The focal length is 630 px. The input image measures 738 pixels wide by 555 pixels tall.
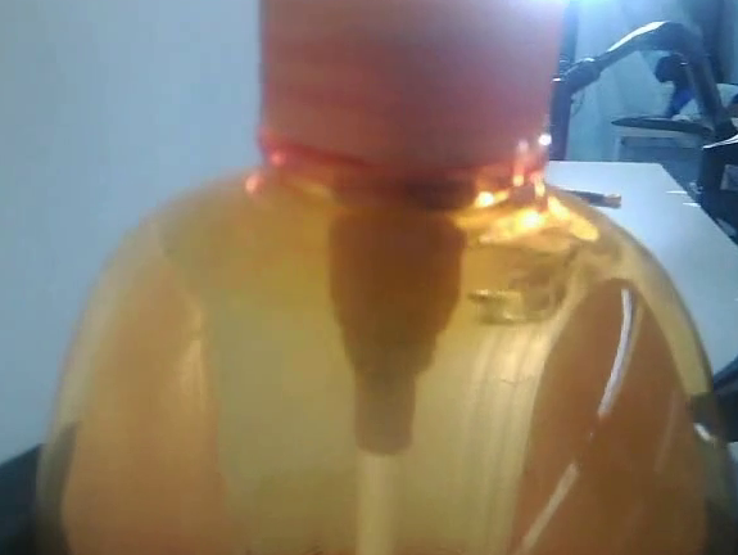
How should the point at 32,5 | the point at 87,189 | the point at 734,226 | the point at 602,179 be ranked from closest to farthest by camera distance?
1. the point at 32,5
2. the point at 87,189
3. the point at 734,226
4. the point at 602,179

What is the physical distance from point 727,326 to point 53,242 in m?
0.86

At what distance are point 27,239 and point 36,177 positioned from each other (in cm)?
3.2

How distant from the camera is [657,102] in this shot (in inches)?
99.52

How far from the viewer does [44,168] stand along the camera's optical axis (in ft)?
1.05

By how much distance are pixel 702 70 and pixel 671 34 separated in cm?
10.3

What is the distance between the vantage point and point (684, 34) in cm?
124.4

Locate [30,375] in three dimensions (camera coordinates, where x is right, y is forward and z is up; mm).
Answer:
(-184, 353, -53)

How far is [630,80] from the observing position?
2.58 metres

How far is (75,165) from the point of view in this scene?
333 millimetres

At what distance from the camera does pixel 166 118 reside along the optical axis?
376mm

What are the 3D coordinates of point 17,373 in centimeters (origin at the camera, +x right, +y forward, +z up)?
(-18.6, 34.4, -5.0)

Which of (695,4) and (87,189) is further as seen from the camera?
(695,4)

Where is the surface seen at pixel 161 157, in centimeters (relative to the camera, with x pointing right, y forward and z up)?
(-12.5, 38.2, 7.2)

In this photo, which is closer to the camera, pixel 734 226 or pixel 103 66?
pixel 103 66

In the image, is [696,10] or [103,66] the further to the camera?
[696,10]

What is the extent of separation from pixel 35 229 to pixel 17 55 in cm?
8.6

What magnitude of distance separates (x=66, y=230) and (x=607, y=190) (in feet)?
4.89

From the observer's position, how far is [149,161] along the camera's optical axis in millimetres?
375

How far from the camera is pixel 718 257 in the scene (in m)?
1.13

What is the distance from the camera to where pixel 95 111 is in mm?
331

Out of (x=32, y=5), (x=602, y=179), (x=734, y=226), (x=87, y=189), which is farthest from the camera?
(x=602, y=179)

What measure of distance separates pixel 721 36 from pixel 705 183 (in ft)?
2.60
